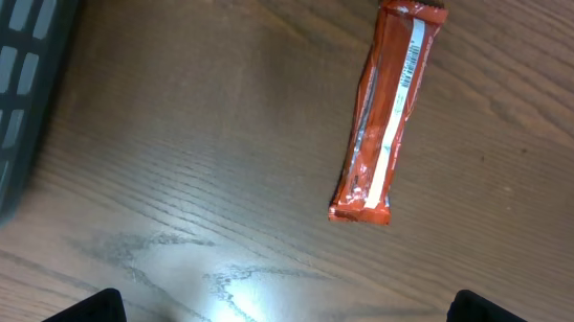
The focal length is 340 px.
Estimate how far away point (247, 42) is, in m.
0.26
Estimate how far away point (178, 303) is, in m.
0.30
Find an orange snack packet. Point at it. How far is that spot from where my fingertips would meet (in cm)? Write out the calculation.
Where the fingertips would meet: pixel (281, 309), depth ≈ 9.5 cm
Orange snack packet: pixel (410, 22), depth ≈ 25.2 cm
Forward = object depth - fingertip depth = 25.2 - 9.5 = 15.7 cm
Right of the fingertips ≈ 9.4 cm
Down from the fingertips ≈ -15.8 cm
Distance = sqrt(forward^2 + right^2 + down^2) = sqrt(15.7^2 + 9.4^2 + (-15.8)^2) = 24.2 cm
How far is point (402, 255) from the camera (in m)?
0.30
